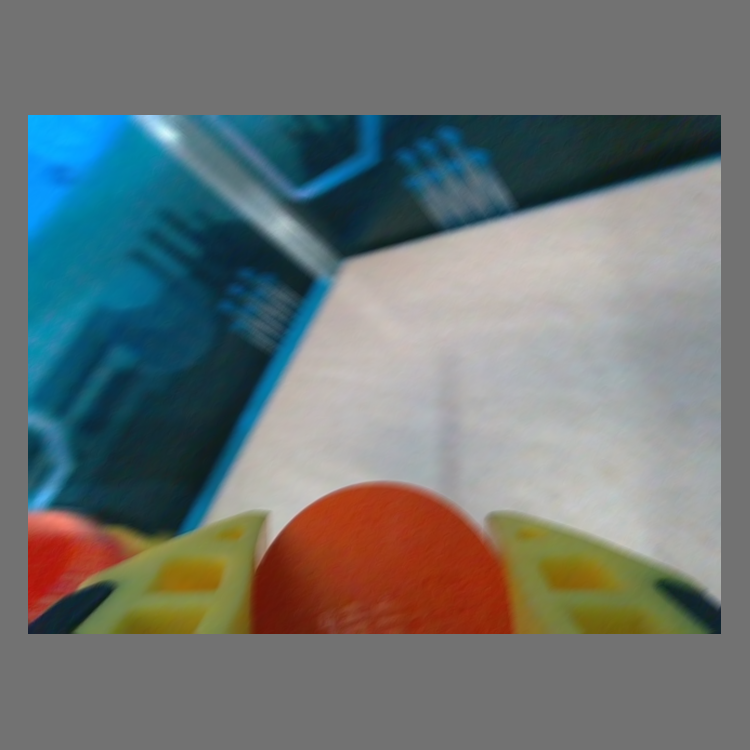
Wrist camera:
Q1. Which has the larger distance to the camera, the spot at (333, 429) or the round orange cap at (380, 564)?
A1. the spot at (333, 429)

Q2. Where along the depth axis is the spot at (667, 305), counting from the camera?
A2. 349 mm

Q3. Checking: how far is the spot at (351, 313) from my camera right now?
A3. 716 mm

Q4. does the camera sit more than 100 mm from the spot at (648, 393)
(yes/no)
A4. yes

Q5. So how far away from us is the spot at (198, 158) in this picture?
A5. 723 mm

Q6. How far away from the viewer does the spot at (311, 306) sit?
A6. 888 mm

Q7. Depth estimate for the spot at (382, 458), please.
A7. 483 mm

